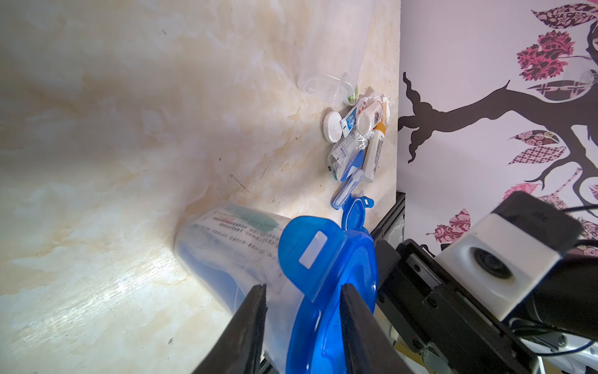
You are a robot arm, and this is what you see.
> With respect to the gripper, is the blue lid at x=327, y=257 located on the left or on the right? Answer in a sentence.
From the hand's current position, the blue lid at x=327, y=257 is to the right.
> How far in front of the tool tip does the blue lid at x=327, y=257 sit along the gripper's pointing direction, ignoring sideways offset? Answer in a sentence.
The forward distance from the fingertips along the gripper's pointing direction to the blue lid at x=327, y=257 is 11 mm.
